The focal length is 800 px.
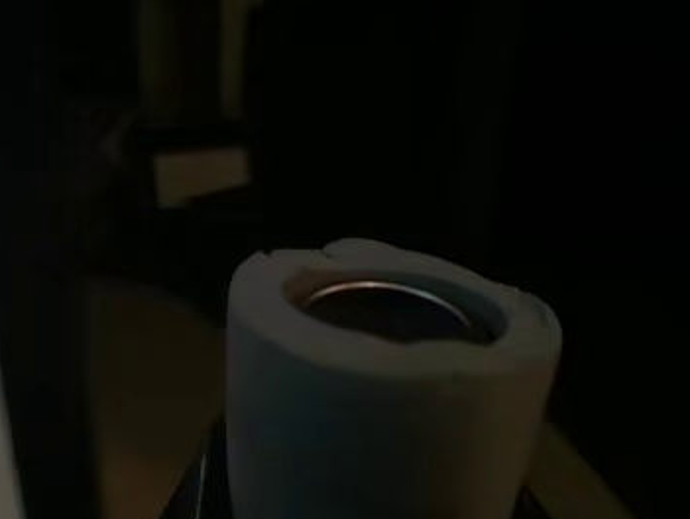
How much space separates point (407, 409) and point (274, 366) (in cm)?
1.1

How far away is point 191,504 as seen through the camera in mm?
71

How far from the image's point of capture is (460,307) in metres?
0.078

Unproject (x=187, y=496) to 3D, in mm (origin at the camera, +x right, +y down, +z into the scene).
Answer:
(-14, 22, 72)

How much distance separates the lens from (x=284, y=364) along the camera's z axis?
6.2 centimetres

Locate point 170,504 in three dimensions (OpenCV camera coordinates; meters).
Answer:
(-0.016, 0.023, 0.072)

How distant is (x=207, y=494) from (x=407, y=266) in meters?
0.030

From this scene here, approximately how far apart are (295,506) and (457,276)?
0.093 feet

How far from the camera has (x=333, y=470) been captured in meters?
0.061

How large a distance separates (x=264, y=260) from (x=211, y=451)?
0.019 meters

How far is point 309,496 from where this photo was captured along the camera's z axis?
62mm

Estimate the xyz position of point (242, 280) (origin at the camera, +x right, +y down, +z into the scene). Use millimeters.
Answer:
(-9, 2, 73)

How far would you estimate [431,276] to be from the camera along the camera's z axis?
0.261 ft

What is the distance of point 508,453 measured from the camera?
0.216 ft

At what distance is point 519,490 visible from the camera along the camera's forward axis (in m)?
0.077

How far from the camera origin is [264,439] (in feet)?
0.209
